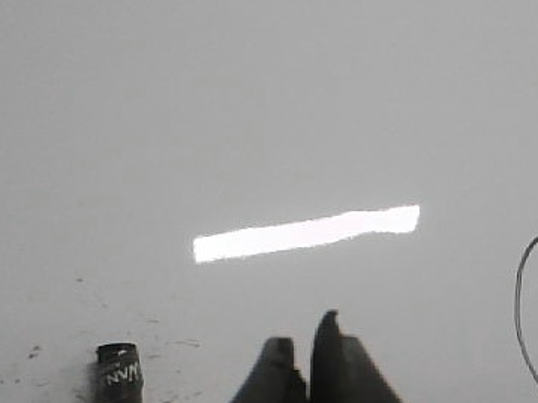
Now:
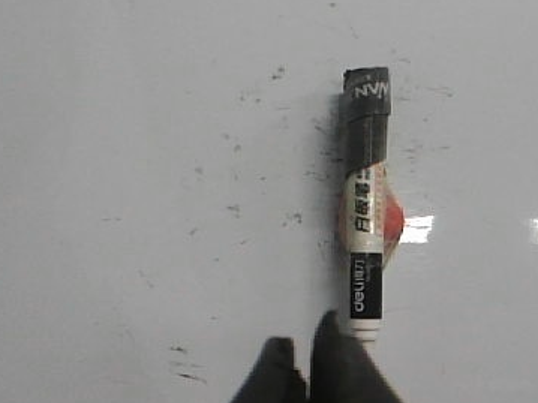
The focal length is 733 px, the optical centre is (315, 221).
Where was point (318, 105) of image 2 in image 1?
[77, 375]
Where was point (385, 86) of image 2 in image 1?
[135, 366]
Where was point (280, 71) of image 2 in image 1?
[36, 349]
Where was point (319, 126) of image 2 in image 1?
[80, 395]
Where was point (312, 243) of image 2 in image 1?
out of view
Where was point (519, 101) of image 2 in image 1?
[256, 342]
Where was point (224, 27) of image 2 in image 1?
out of view
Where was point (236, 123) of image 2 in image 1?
out of view
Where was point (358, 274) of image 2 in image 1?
out of view
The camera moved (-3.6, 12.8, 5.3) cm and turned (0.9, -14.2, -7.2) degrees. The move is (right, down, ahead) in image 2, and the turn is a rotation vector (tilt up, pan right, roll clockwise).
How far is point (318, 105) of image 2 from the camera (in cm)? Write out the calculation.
In image 1: (77, 375)
Lens distortion: small
Corrected for the turn = (77, 375) rotated by (-0.9, 14.2, 7.2) degrees = (249, 361)
Shift in y = 361 - 105 = 256 px
Pixels from centre = 361 - 221 = 140 px
Depth = (focal length * move down - pixels from centre * move ahead) / shift = (733 * 12.8 - 140 * 5.3) / 256 = (9382.4 - 742) / 256 = 8640.4 / 256 = 33.8 cm
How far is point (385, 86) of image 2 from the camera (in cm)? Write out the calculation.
In image 1: (135, 366)
Lens distortion: small
Corrected for the turn = (135, 366) rotated by (-0.9, 14.2, 7.2) degrees = (303, 361)
Shift in y = 361 - 86 = 275 px
Pixels from centre = 361 - 221 = 140 px
Depth = (focal length * move down - pixels from centre * move ahead) / shift = (733 * 12.8 - 140 * 5.3) / 275 = (9382.4 - 742) / 275 = 8640.4 / 275 = 31.4 cm
